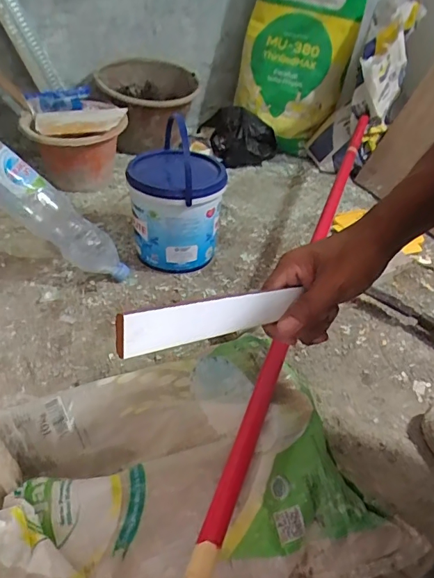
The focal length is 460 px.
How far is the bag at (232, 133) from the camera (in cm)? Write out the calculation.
Edges: (221, 107), (268, 160)
True span ≈ 21.9 cm
Span in pixels = √((268 - 221)² + (160 - 107)²) = 71 px
Distance = focal length × true span / span in pixels = 460 × 21.9 / 71 = 141.9 cm
